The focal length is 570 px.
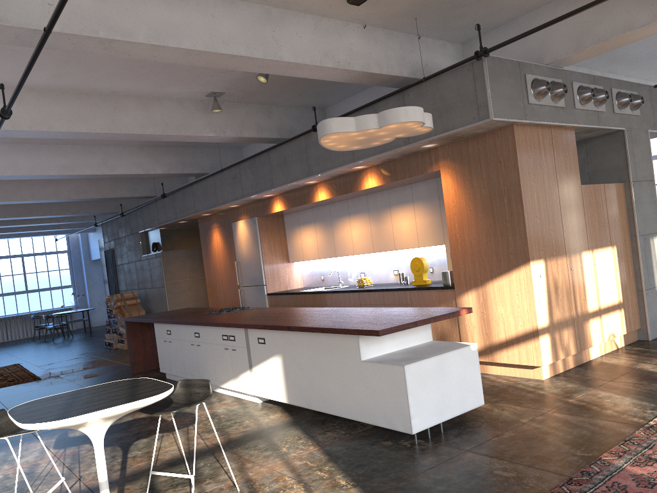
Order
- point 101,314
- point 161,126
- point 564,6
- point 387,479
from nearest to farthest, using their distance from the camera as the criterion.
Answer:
point 387,479 → point 564,6 → point 161,126 → point 101,314

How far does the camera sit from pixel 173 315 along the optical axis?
8901 mm

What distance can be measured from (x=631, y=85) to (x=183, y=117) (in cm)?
596

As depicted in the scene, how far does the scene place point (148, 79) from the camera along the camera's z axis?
22.5ft

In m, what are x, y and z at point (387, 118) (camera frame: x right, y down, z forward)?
(0.30, -1.22, 4.92)

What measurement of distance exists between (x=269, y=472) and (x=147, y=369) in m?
6.21

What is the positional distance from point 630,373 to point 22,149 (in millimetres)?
9248

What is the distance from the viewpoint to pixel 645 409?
15.4 ft

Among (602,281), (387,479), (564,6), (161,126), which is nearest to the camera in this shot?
(387,479)

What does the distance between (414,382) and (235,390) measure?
122 inches

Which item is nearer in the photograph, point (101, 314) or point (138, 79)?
point (138, 79)

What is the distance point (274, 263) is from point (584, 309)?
5.67m

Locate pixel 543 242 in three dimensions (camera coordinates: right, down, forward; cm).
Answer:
(205, -17, 610)

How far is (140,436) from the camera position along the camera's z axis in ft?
19.1

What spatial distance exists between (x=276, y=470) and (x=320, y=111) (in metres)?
6.28

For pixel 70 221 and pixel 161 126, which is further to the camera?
pixel 70 221

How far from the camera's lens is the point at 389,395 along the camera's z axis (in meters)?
4.67

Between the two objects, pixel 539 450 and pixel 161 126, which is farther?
pixel 161 126

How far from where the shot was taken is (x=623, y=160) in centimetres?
728

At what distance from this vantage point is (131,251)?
47.4ft

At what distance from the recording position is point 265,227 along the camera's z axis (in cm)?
1033

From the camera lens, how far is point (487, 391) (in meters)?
5.86

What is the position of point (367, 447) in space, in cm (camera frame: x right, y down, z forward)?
(13, 154, 464)
